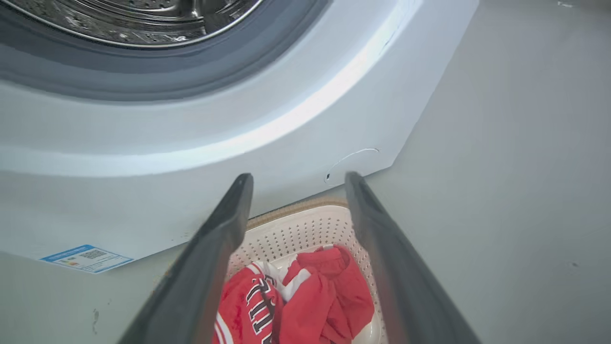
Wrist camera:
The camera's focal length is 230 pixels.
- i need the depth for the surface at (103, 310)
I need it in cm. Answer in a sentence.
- I'd say 39.4 cm.
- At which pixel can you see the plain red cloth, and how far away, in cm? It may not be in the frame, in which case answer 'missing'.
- (334, 296), 31.4 cm
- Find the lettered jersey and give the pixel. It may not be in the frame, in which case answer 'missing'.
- (243, 301)
